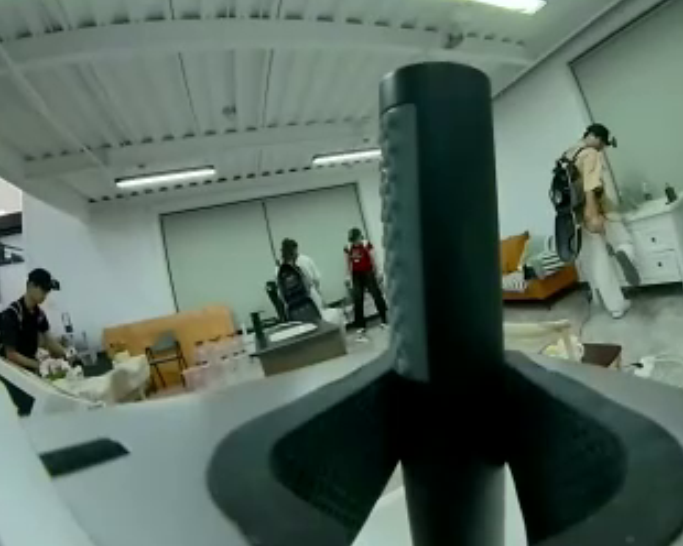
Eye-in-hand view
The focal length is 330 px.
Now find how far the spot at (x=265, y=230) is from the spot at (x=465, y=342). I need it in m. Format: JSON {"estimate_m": 5.28}
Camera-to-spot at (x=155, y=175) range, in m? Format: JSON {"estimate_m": 3.81}
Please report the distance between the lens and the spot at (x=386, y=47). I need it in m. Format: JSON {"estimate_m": 2.25}
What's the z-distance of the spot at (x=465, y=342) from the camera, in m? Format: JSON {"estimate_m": 0.08}
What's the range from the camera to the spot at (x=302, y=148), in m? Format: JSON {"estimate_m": 4.56}
